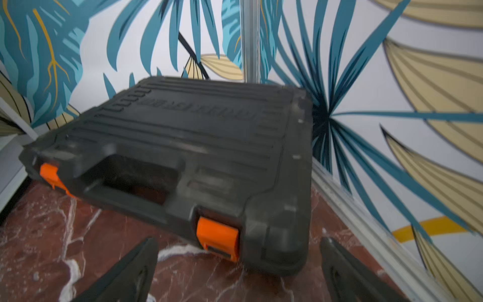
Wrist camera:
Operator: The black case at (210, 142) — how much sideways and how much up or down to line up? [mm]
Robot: 34 mm to the left and 2 mm up, then it's aligned.
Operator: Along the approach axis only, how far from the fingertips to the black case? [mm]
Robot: Estimated 125 mm.
